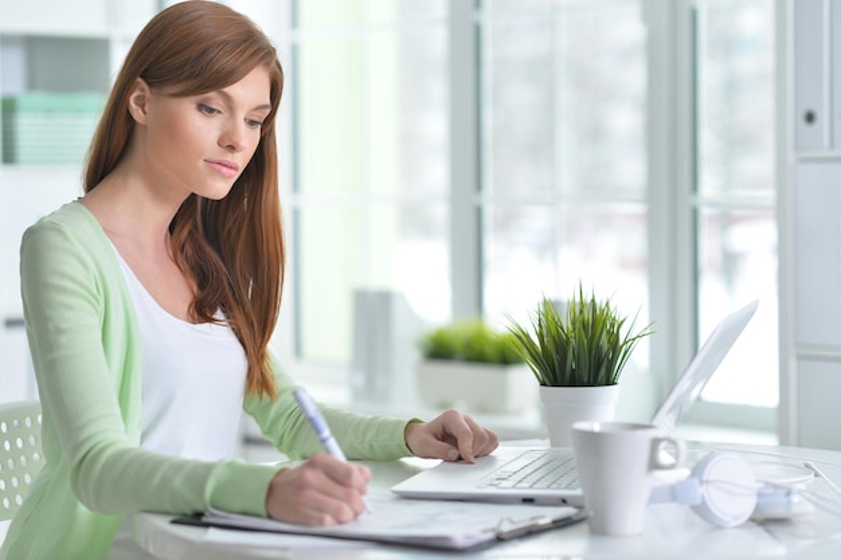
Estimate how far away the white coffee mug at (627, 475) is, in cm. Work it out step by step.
Edge pixels: (628, 422), (628, 536)
Actual span parallel to the image plane ≈ 11.0 cm
Span in the image = 536 − 422 = 114 px
Focal length ≈ 2260 px
Depth = focal length × actual span / span in the image = 2260 × 11.0 / 114 = 218.1 cm
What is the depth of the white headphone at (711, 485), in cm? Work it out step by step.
Edge pixels: (650, 490), (758, 490)
Actual span parallel to the image plane ≈ 10.6 cm
Span in the image = 758 − 650 = 108 px
Depth = focal length × actual span / span in the image = 2260 × 10.6 / 108 = 221.8 cm
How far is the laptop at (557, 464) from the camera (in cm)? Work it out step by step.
Edge pixels: (397, 495), (758, 307)
Actual span parallel to the image plane ≈ 43.4 cm
Span in the image = √((758 − 397)² + (495 − 307)²) = 407 px
Depth = focal length × actual span / span in the image = 2260 × 43.4 / 407 = 241.0 cm
